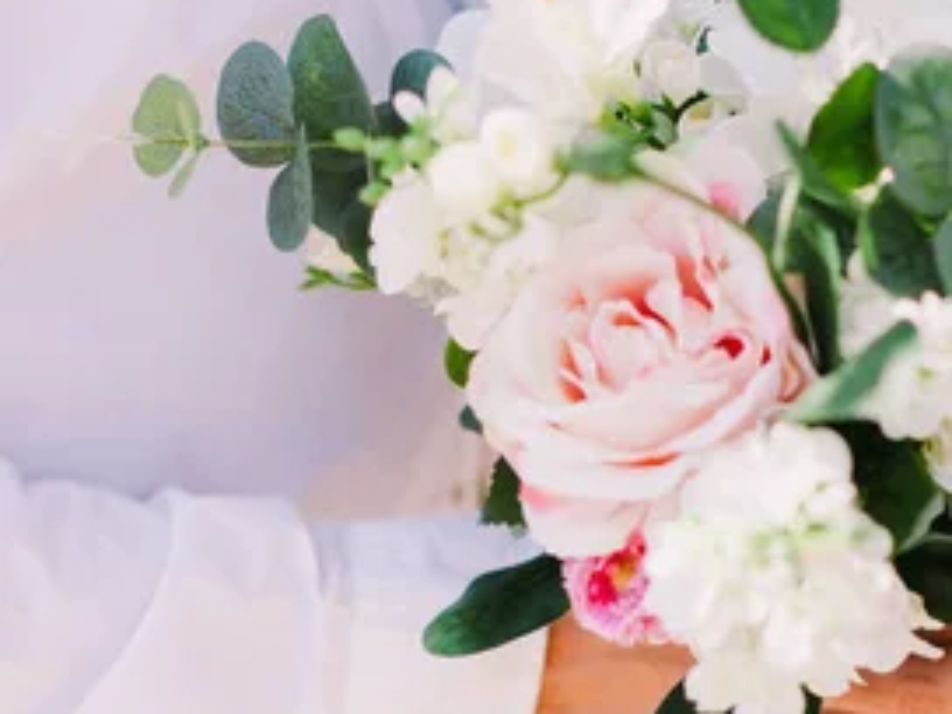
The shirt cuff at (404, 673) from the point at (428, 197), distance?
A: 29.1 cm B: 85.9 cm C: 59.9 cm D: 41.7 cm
A
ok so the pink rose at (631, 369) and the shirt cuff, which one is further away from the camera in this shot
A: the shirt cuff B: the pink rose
A
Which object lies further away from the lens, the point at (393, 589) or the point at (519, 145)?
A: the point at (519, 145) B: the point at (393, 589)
B
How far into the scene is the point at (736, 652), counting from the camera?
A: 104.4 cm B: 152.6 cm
A
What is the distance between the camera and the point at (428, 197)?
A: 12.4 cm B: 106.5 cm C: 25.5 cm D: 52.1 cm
B
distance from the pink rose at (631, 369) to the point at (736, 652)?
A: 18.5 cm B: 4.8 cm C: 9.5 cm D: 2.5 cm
C
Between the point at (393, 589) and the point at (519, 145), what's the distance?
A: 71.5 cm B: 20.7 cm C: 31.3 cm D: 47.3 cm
C
